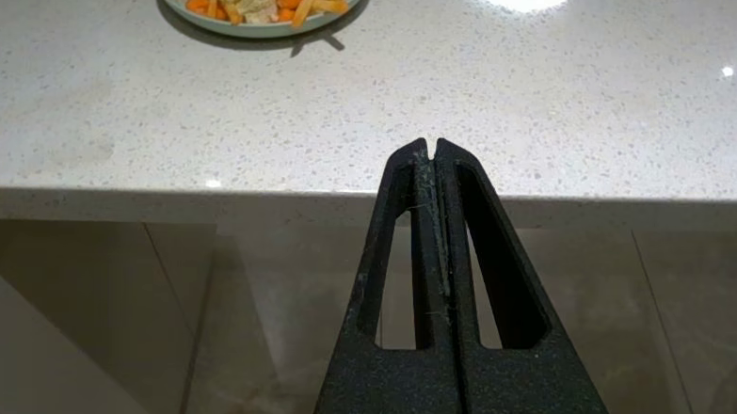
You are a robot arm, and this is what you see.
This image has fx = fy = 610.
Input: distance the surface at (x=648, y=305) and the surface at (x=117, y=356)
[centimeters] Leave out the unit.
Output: 109.3
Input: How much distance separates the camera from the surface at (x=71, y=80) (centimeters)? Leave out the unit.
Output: 48.2
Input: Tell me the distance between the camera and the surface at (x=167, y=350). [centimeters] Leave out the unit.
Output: 98.8
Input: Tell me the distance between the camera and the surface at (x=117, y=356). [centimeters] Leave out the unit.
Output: 78.0
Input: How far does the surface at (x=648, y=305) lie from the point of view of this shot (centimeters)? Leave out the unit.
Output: 135.1
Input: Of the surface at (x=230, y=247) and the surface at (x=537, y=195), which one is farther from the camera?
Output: surface at (x=230, y=247)
